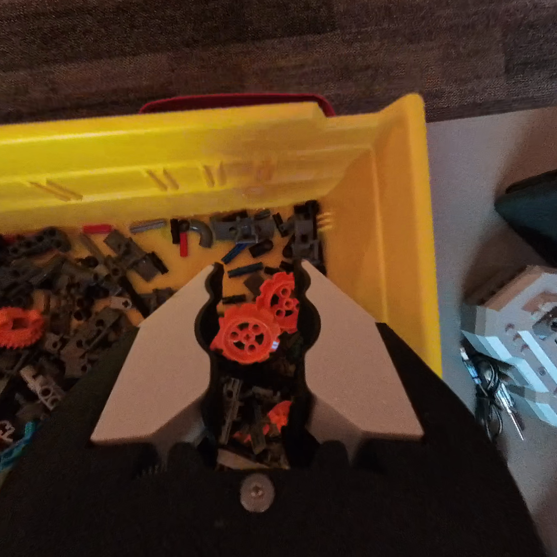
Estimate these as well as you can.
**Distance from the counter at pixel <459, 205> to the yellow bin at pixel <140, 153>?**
I'd say 20.6 centimeters.

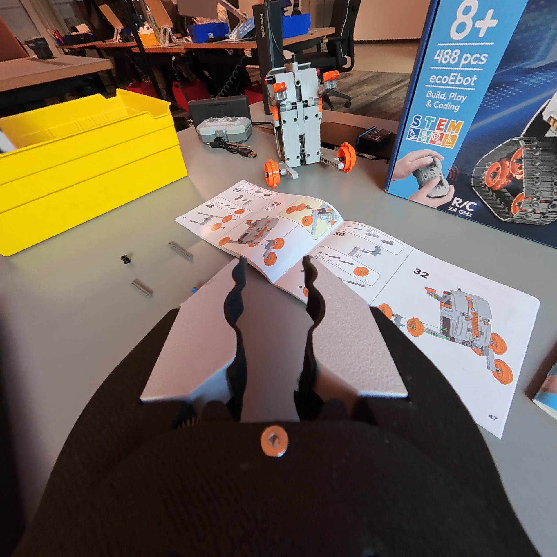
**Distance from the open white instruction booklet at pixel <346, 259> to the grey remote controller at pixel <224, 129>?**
I'd say 39.0 centimeters.

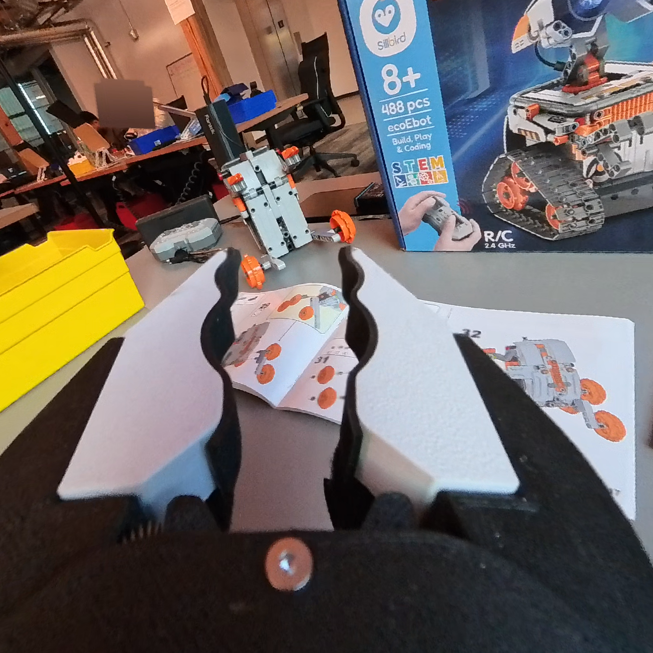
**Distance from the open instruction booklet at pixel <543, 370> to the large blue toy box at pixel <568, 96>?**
I'd say 17.1 centimeters.

